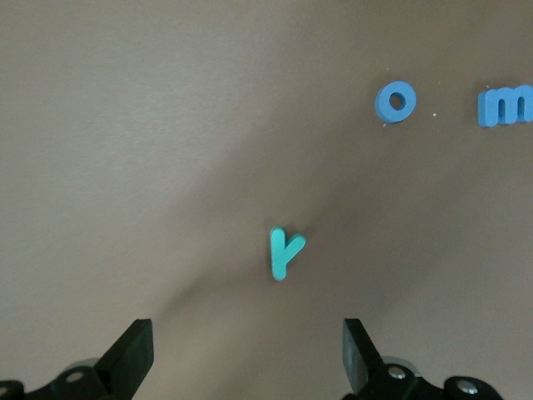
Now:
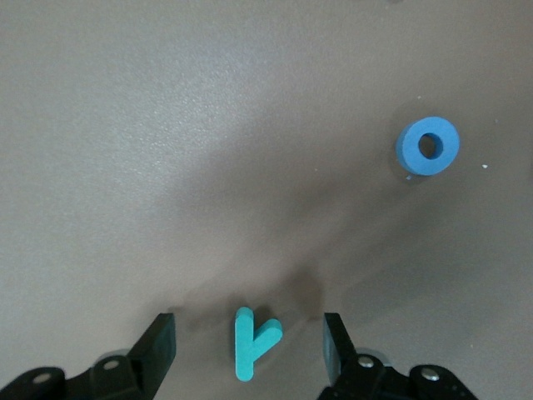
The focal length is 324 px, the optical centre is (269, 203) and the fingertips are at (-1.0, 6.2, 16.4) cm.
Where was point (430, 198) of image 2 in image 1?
[400, 139]
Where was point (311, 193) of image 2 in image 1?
[319, 140]
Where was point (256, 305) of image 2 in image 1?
[285, 224]
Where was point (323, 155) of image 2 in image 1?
[326, 112]
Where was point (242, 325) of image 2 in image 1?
[275, 239]
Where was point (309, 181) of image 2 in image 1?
[317, 131]
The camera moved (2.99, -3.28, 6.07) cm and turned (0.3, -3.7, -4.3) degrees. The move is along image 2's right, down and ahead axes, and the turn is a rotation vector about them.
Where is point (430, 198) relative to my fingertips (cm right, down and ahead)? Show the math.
Match in image 1: (400, 139)
Lens distortion: small
Corrected for the turn = (400, 139) rotated by (-0.3, 3.7, 4.3) degrees = (429, 150)
Disparity in y = 150 - 198 = -48 px
Pixels from centre = 150 - 203 = -53 px
Depth = (focal length * move down - pixels from centre * move ahead) / disparity = (324 * (-3.28) - (-53) * 6.07) / (-48) = (-1062.72 - (-321.71)) / (-48) = -741.01 / (-48) = 15.4 cm
Right of the camera: about 7.8 cm
Down from the camera: about -0.2 cm
Offset = (right, down, depth) - fingertips = (7.8, -0.2, 15.4) - (-1.0, 6.2, 16.4) = (8.8, -6.4, -1.0) cm
Between the fingers? no
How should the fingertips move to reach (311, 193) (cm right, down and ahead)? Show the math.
Match in image 1: (319, 140)
Lens distortion: small
Corrected for the turn = (319, 140) rotated by (-0.3, 3.7, 4.3) degrees = (345, 146)
Disparity in y = 146 - 193 = -47 px
Pixels from centre = 146 - 203 = -57 px
Depth = (focal length * move down - pixels from centre * move ahead) / disparity = (324 * (-3.28) - (-57) * 6.07) / (-47) = (-1062.72 - (-345.99)) / (-47) = -716.73 / (-47) = 15.2 cm
Right of the camera = (x - centre x) * depth / focal length = (311 - 269) * 15.2 / 324 = 2.0 cm
Down from the camera = (y - centre y) * depth / focal length = (193 - 203) * 15.2 / 324 = -0.5 cm
Offset = (right, down, depth) - fingertips = (2.0, -0.5, 15.2) - (-1.0, 6.2, 16.4) = (3.0, -6.7, -1.2) cm
Between the fingers? no
